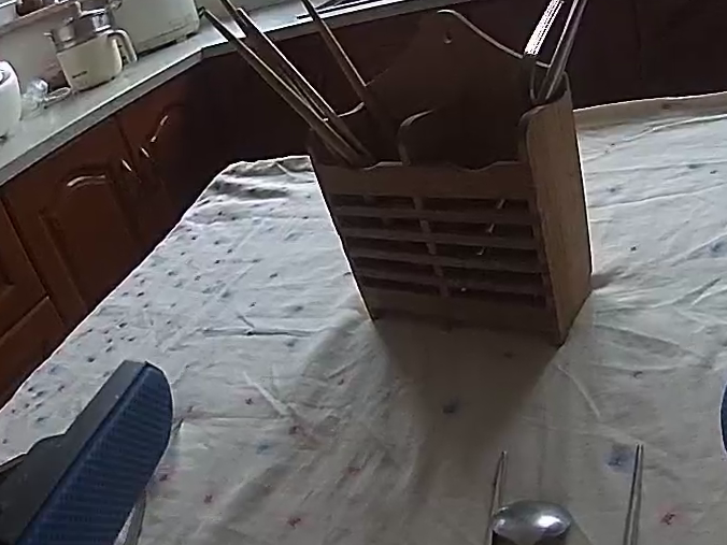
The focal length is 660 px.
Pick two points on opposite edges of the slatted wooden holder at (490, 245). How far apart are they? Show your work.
Actual size ≈ 15.5 cm
Edges: (352, 269), (586, 212)
Size in the image = √((586 − 352)² + (269 − 212)²) = 241 px
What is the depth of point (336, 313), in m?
0.46
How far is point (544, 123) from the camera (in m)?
0.34
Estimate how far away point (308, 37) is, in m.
1.52
